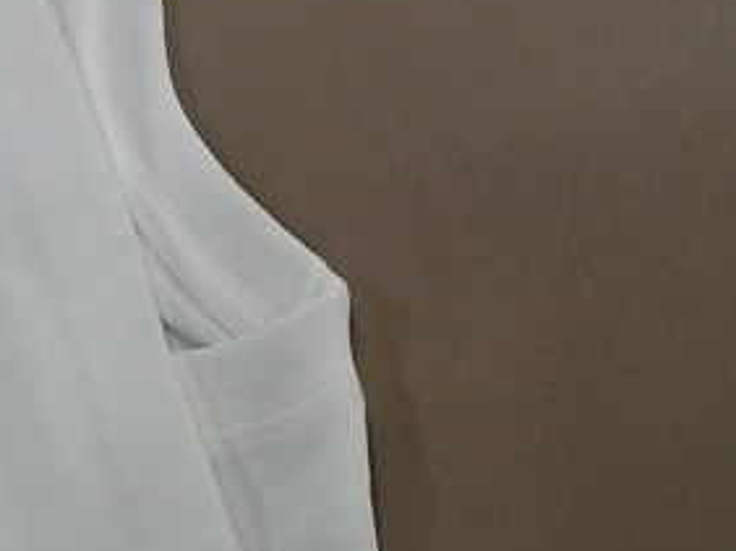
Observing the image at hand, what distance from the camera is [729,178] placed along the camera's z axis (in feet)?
0.874

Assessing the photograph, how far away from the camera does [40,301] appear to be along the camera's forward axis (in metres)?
0.312

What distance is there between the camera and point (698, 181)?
0.269m

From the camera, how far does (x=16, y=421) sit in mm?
308

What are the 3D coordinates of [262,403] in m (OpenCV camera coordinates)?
(-0.025, 0.030, 0.288)

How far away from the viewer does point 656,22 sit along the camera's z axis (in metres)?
0.280

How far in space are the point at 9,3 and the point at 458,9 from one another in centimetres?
13.0

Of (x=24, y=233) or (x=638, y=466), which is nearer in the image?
(x=638, y=466)

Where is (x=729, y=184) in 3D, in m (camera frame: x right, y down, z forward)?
(0.081, -0.020, 0.266)

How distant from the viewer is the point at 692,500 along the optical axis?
10.03 inches

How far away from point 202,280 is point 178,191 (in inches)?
1.01

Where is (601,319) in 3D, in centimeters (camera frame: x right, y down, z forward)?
(5.2, 1.0, 27.0)

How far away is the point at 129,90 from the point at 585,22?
12.3 cm

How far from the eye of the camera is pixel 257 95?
0.313 metres

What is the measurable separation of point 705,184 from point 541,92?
0.046 meters

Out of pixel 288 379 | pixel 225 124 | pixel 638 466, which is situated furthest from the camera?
pixel 225 124

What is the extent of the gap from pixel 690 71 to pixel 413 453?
0.109 metres

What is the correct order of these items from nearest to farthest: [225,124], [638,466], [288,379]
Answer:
[638,466]
[288,379]
[225,124]

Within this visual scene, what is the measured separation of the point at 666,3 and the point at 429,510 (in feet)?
0.427

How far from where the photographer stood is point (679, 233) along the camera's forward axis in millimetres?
268

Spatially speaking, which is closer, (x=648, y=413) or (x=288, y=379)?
(x=648, y=413)

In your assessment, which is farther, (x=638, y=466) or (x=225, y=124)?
(x=225, y=124)

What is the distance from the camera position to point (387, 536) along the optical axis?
0.906 feet
